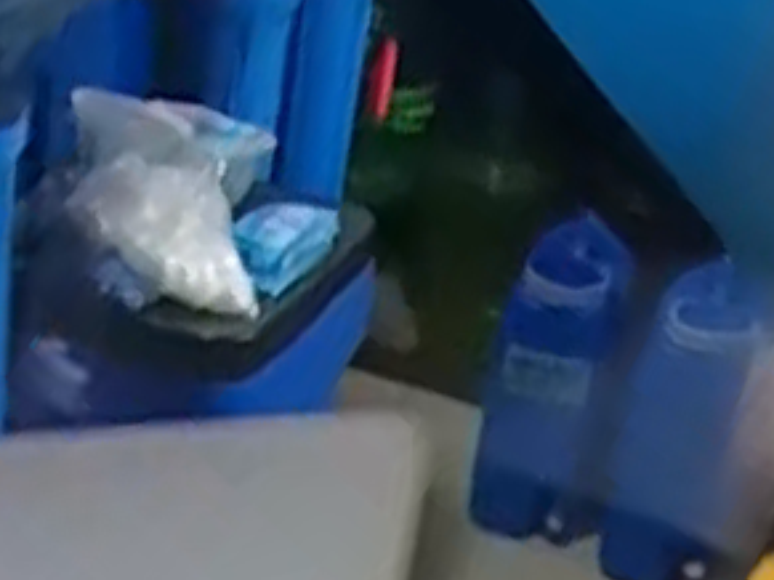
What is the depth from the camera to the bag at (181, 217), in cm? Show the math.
Edges: (185, 102), (187, 307)
Actual size parallel to the image plane ~ 17.4 cm
Apparent size = sqrt((187 - 185)**2 + (307 - 102)**2) = 205 px
Focal length ~ 1710 px
Depth = focal length * actual size / apparent size = 1710 * 17.4 / 205 = 145.1 cm
